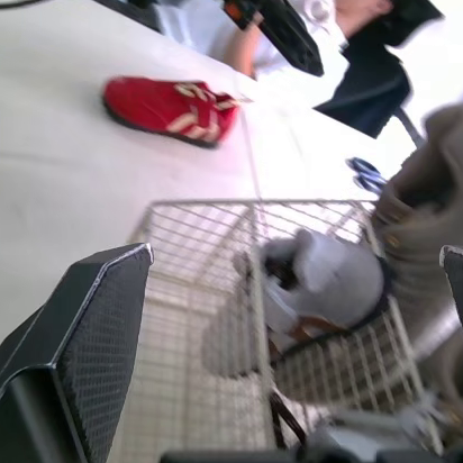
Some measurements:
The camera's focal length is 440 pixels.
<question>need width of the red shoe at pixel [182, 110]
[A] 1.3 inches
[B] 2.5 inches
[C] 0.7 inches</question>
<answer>B</answer>
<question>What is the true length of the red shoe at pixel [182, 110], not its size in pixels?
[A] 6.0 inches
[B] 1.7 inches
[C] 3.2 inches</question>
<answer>A</answer>
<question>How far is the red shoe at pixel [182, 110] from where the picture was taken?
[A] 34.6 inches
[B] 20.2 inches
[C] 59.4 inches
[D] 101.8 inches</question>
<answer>B</answer>
